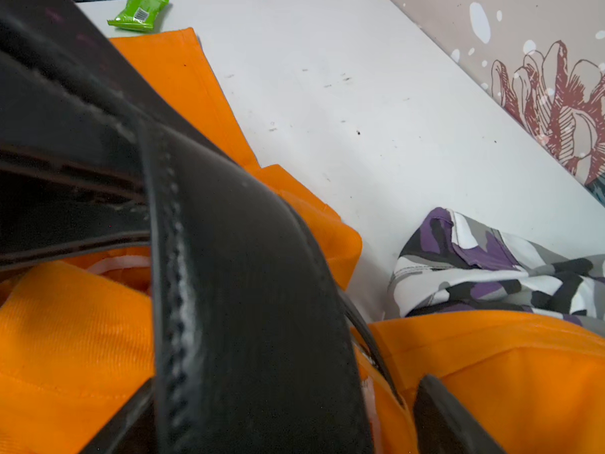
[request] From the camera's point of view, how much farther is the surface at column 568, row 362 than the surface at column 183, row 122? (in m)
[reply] 0.149 m.
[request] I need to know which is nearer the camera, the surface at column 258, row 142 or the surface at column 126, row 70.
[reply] The surface at column 126, row 70.
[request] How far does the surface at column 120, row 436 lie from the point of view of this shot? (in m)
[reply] 0.074 m.
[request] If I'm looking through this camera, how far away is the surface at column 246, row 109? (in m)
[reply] 0.398 m.
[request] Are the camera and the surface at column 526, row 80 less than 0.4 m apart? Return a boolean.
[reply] False
